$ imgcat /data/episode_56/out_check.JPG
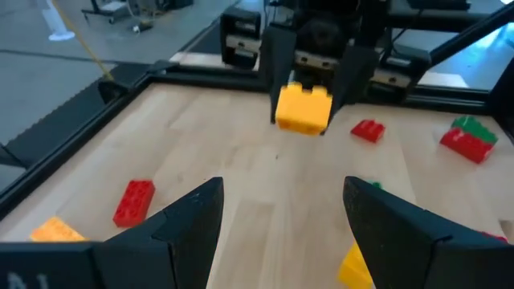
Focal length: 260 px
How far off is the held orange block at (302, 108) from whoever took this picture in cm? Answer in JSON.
{"value_cm": 17.4}

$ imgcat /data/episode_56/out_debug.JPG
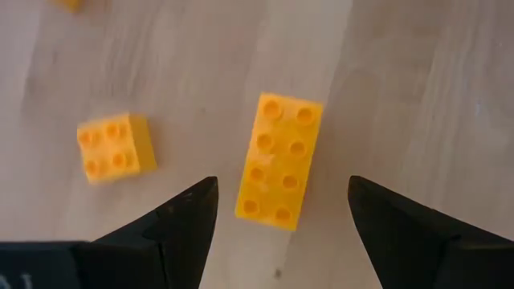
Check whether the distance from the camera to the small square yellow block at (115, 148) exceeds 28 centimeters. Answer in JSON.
{"value": false}

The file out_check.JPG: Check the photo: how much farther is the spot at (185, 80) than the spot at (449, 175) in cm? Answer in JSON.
{"value_cm": 21.6}

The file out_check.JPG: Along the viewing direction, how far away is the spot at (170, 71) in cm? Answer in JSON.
{"value_cm": 63.9}

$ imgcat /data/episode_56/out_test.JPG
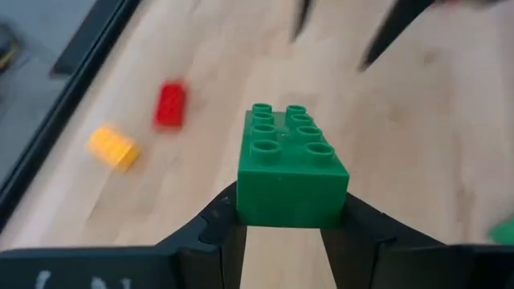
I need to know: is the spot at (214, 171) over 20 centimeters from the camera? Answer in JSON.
{"value": true}

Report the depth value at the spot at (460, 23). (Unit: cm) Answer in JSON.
{"value_cm": 31.0}

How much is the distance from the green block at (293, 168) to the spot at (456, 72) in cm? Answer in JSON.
{"value_cm": 31.1}

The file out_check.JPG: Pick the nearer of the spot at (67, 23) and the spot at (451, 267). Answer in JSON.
{"value": "spot at (451, 267)"}

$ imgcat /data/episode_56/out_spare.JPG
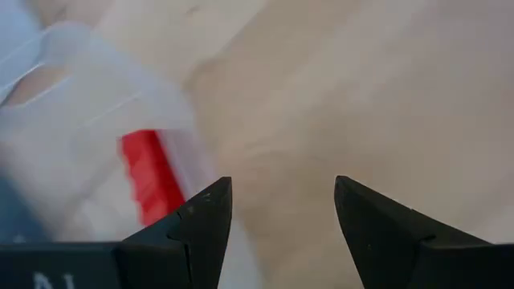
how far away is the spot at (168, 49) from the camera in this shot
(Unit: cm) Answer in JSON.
{"value_cm": 20.5}

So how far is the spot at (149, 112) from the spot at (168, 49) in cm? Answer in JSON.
{"value_cm": 5.2}

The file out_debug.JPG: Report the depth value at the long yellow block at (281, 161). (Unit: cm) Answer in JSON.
{"value_cm": 13.9}

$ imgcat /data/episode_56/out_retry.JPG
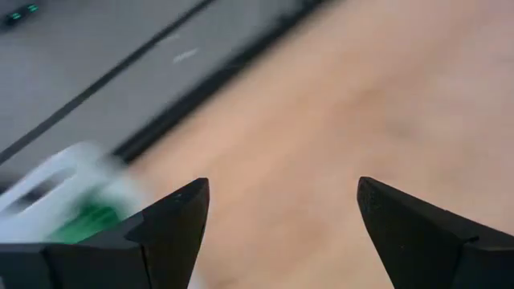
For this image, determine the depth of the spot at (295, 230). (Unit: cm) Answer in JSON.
{"value_cm": 26.4}

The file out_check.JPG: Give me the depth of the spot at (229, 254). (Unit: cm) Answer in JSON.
{"value_cm": 30.5}

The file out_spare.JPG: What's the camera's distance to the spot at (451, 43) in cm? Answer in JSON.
{"value_cm": 16.9}

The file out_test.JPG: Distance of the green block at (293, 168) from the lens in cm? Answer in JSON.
{"value_cm": 7.4}

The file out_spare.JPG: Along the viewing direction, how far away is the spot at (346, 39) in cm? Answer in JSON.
{"value_cm": 18.1}

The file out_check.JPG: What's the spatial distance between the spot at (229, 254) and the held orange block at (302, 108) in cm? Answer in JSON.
{"value_cm": 21.0}

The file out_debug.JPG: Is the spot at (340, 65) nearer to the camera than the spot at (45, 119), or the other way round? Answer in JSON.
{"value": "spot at (340, 65)"}

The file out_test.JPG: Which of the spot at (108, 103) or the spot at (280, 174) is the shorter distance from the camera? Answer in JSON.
{"value": "spot at (280, 174)"}

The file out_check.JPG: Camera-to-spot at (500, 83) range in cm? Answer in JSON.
{"value_cm": 47.3}

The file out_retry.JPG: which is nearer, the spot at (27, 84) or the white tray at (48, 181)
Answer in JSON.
{"value": "white tray at (48, 181)"}

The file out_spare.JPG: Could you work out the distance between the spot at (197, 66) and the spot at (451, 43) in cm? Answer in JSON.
{"value_cm": 17.8}

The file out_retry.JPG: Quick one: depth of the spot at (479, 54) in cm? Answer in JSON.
{"value_cm": 29.0}

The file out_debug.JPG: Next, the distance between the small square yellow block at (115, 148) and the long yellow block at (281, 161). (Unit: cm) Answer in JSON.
{"value_cm": 9.8}

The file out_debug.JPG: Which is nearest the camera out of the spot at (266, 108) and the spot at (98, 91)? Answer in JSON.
{"value": "spot at (266, 108)"}

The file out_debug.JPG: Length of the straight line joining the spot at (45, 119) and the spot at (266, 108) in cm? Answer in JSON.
{"value_cm": 15.7}

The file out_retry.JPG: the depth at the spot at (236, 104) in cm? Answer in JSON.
{"value_cm": 32.5}

